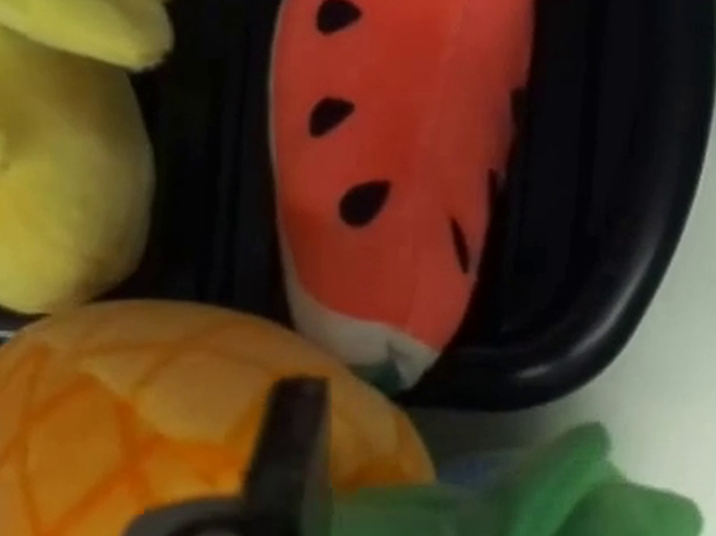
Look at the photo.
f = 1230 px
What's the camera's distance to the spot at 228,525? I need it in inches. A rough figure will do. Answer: 5 inches
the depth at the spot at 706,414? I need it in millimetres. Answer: 290 millimetres
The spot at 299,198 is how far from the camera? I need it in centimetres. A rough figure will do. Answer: 25 centimetres
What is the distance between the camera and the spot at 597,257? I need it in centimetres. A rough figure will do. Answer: 27 centimetres
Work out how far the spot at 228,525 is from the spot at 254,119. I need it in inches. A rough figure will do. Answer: 8 inches
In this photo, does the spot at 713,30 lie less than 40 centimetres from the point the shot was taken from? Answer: Yes
